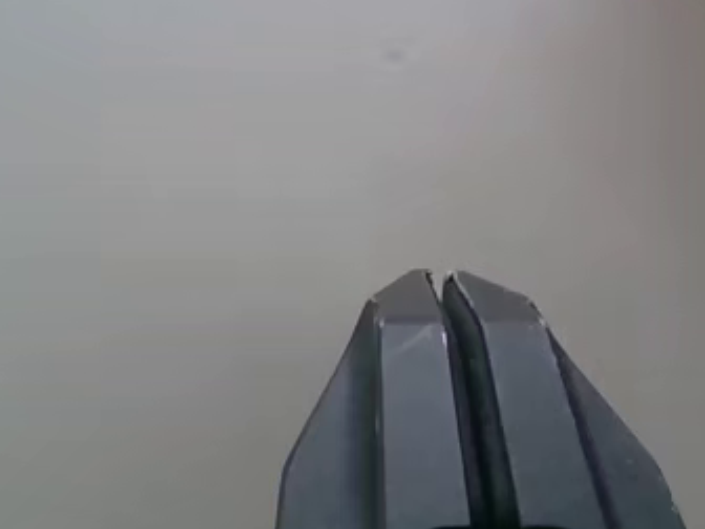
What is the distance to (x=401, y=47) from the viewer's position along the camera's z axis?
161 mm

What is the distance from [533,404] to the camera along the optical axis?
70mm

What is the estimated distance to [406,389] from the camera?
7.0 centimetres

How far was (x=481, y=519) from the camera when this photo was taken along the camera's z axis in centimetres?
6.1

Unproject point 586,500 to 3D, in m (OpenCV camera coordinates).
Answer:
(0.018, 0.018, 0.063)

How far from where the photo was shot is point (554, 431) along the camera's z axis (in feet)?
0.22

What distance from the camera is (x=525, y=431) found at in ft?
0.22

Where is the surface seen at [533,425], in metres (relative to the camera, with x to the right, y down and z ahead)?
(0.015, 0.013, 0.068)

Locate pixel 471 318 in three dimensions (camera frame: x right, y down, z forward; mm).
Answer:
(11, 5, 80)

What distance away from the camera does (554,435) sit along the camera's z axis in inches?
2.66

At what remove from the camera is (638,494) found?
0.07 meters

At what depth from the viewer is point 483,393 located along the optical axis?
0.07 meters
